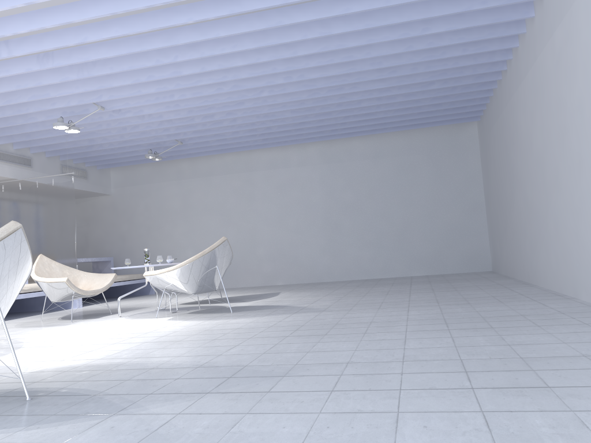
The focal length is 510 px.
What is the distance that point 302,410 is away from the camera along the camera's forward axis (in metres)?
1.70

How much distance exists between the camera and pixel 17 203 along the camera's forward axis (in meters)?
7.68

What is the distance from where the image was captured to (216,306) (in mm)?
5881

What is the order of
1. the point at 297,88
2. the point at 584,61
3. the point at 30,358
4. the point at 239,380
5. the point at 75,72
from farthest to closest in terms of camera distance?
the point at 297,88 → the point at 75,72 → the point at 584,61 → the point at 30,358 → the point at 239,380

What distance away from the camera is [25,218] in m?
7.66

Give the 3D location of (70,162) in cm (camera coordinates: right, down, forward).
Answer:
(-399, -104, 905)

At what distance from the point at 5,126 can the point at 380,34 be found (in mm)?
4890

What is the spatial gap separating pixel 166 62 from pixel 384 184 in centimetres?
503

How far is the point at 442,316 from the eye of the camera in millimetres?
3651

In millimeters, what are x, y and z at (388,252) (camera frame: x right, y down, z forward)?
(1618, 539, 8941)

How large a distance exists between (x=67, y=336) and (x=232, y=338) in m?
1.65

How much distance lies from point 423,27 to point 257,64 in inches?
69.2

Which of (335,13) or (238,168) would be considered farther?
(238,168)

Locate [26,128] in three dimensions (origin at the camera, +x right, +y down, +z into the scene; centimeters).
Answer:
(-364, -126, 691)

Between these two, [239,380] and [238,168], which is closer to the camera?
[239,380]

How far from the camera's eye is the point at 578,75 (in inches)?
140

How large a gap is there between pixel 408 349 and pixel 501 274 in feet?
18.2

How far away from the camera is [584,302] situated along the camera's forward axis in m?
3.80

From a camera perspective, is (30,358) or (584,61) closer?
(30,358)

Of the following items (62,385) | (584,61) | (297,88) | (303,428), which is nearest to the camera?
(303,428)

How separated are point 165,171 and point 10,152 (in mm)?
2866

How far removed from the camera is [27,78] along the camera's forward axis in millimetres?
5278

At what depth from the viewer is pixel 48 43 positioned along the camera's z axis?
4.41 m
